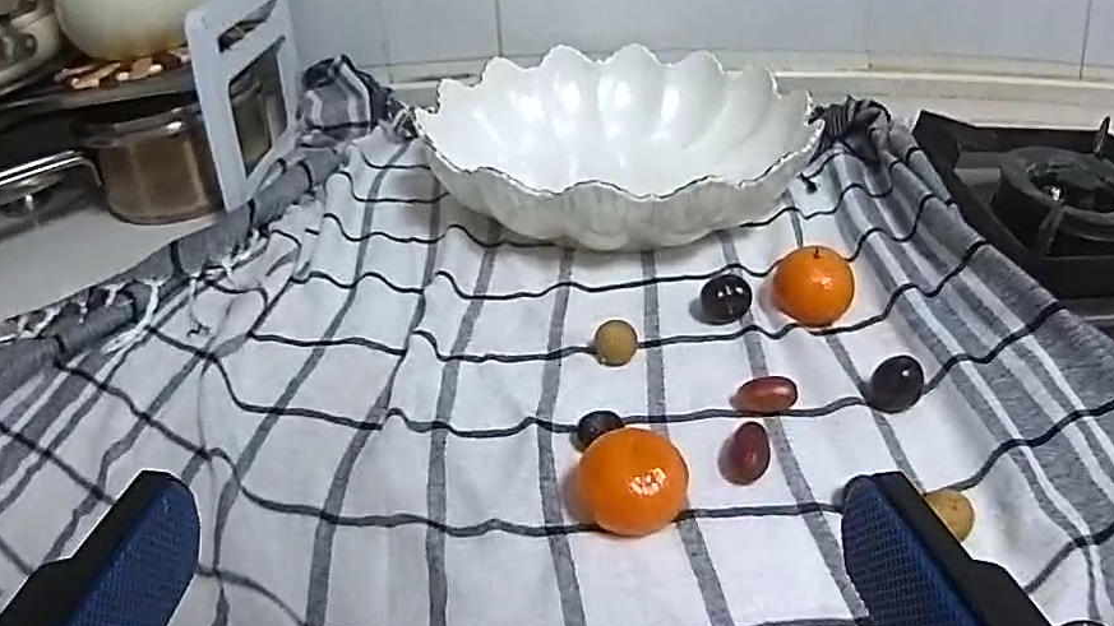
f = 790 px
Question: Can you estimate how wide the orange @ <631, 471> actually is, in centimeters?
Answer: 4.4 cm

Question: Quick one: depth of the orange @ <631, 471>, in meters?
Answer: 0.294 m

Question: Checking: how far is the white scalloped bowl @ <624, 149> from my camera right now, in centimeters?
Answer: 61.9 cm

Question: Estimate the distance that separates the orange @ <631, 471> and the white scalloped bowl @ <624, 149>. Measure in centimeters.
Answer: 36.7 cm

